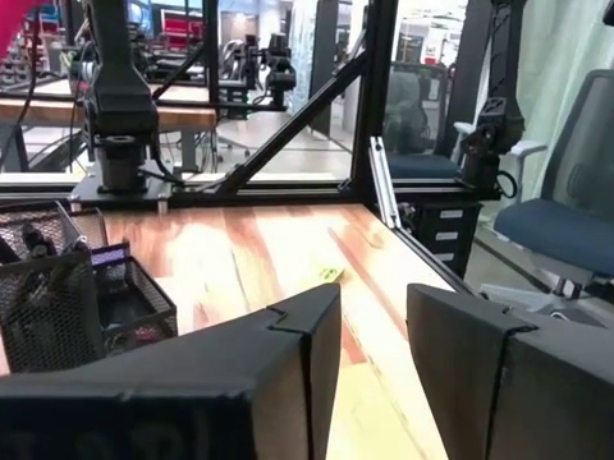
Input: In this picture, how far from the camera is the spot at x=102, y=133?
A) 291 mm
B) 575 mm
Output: B) 575 mm
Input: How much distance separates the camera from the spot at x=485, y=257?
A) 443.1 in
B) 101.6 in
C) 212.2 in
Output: B) 101.6 in
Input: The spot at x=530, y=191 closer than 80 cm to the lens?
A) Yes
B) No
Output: B) No
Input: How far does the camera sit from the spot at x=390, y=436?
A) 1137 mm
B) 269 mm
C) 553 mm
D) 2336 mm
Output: B) 269 mm
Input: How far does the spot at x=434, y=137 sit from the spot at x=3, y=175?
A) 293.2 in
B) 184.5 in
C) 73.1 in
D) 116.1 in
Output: D) 116.1 in
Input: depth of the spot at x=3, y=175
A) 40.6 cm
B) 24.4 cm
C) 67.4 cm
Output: C) 67.4 cm
